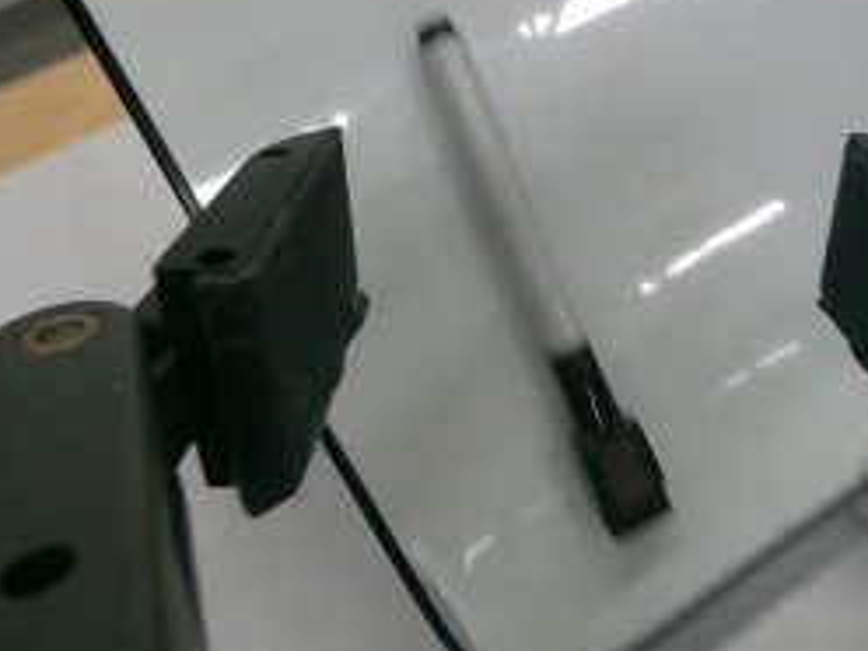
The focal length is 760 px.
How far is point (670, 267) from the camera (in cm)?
18.1
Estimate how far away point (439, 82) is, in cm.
16.5
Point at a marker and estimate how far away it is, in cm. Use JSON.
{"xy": [610, 442], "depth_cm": 17.1}
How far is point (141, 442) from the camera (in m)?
0.062
